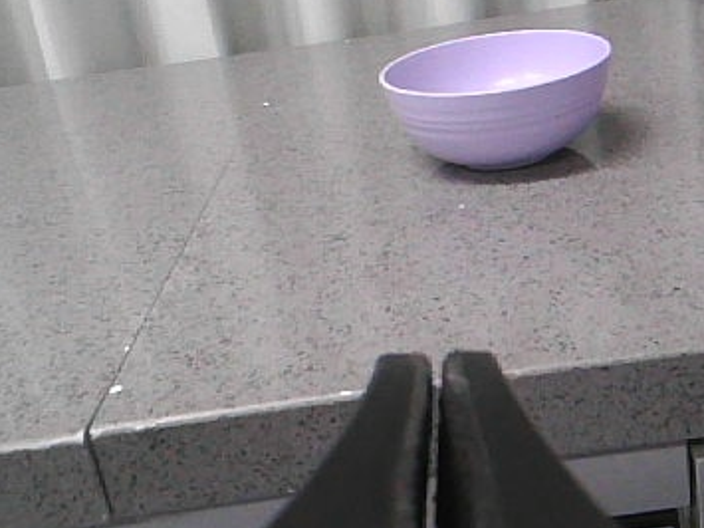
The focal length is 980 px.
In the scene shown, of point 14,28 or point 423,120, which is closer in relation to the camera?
point 423,120

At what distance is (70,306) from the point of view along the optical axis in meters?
0.500

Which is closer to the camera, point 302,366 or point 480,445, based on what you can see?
point 480,445

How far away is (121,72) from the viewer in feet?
3.256

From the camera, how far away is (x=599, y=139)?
0.584 m

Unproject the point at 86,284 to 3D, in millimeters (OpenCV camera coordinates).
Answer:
(-133, 10, 520)

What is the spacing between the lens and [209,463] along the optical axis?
39.4 cm

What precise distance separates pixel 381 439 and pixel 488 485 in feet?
0.039

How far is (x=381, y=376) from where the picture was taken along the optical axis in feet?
0.357

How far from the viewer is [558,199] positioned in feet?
1.684

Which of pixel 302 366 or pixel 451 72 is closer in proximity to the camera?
pixel 302 366

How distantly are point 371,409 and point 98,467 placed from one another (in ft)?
1.031

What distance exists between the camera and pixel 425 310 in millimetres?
429

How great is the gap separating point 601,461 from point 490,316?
7.3 centimetres

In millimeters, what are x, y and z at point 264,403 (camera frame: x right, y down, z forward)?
(-32, 52, 385)

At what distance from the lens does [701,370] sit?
0.368 metres

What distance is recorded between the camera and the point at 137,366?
1.417ft

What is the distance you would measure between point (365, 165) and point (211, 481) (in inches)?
10.46

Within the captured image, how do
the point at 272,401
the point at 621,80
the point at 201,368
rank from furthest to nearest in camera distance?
the point at 621,80
the point at 201,368
the point at 272,401

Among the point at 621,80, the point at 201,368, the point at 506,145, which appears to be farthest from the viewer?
the point at 621,80

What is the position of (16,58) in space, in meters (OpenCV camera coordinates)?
(-0.343, -0.213, 1.051)

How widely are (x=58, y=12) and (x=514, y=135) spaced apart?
62.9 cm

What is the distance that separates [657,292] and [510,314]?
2.42 inches
